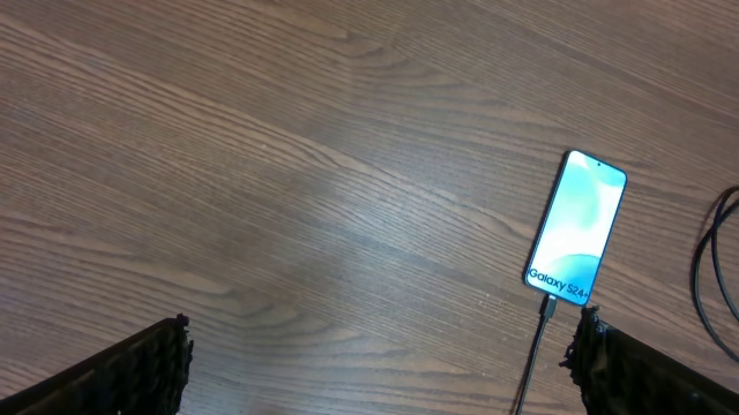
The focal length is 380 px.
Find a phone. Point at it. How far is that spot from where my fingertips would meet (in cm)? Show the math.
Where the fingertips would meet: at (366, 340), depth: about 9.5 cm
Phone: at (586, 197), depth: about 40.2 cm
Forward = object depth - fingertip depth = 40.2 - 9.5 = 30.7 cm
Right of the fingertips: about 23.3 cm
Down from the fingertips: about -4.5 cm
Distance = sqrt(forward^2 + right^2 + down^2) = sqrt(30.7^2 + 23.3^2 + (-4.5)^2) = 38.8 cm
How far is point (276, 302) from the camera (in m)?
0.359
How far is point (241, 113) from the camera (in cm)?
36.7
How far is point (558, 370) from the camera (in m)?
0.393
